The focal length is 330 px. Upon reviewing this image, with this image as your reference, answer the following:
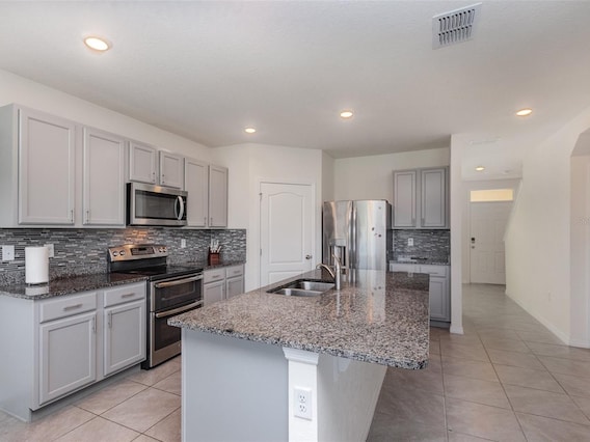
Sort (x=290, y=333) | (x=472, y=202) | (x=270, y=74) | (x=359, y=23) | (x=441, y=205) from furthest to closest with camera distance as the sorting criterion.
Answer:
1. (x=472, y=202)
2. (x=441, y=205)
3. (x=270, y=74)
4. (x=359, y=23)
5. (x=290, y=333)

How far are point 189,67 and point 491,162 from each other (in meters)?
5.29

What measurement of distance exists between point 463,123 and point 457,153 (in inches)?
20.6

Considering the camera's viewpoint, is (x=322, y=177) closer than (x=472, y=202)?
Yes

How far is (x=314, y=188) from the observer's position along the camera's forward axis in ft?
15.5

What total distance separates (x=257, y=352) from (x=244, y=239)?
3038 millimetres

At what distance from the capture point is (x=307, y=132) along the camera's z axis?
396 centimetres

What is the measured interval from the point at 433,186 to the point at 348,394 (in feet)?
11.8

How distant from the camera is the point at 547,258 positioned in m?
4.36

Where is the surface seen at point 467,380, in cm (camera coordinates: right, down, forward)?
(149, 138, 287)

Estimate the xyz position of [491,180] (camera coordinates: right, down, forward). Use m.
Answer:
(4.27, -0.89, 7.26)

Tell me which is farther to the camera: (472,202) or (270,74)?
(472,202)

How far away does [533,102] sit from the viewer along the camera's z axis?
3083 millimetres

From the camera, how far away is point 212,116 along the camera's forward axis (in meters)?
3.37

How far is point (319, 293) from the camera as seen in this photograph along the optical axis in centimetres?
237

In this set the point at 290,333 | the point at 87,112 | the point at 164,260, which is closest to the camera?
the point at 290,333

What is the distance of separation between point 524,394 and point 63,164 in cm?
404

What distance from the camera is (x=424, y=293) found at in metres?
2.19

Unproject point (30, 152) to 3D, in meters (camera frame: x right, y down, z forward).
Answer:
(-1.90, -0.50, 2.27)

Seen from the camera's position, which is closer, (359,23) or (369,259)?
(359,23)

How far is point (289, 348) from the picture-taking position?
1.25m

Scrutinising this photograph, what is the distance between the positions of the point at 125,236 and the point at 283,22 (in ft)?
8.56

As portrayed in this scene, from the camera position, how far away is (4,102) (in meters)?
2.38
